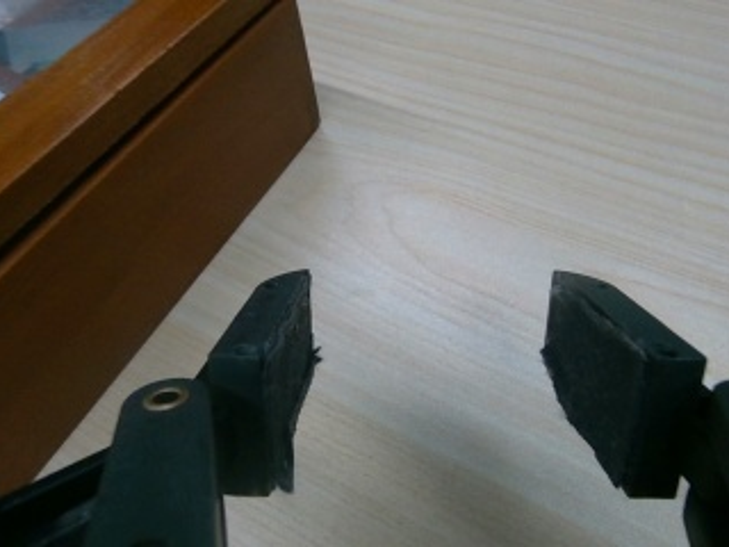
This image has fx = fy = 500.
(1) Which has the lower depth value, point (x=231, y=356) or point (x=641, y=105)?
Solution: Point (x=231, y=356).
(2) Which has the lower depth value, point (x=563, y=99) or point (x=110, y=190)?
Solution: Point (x=110, y=190).
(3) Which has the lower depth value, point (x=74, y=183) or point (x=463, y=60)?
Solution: Point (x=74, y=183).
